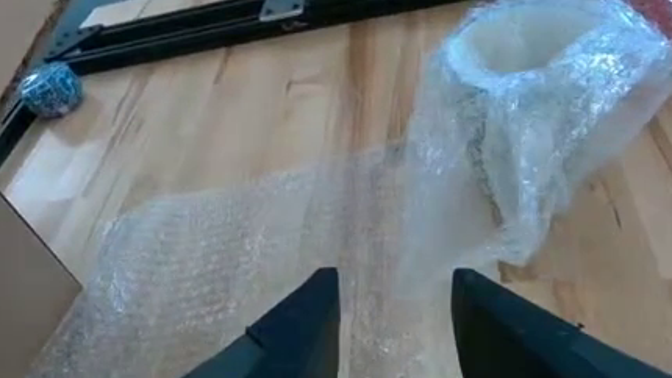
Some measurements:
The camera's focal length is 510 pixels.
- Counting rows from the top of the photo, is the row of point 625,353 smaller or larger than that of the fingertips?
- The row number is larger for point 625,353.
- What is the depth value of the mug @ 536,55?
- That's 295 millimetres.
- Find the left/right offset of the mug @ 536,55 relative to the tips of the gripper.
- From here, 96 millimetres right.
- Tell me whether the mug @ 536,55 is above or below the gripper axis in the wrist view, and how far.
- 39 millimetres up in the wrist view.
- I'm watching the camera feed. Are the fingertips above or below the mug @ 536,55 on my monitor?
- In the 2D image, the fingertips are below the mug @ 536,55.
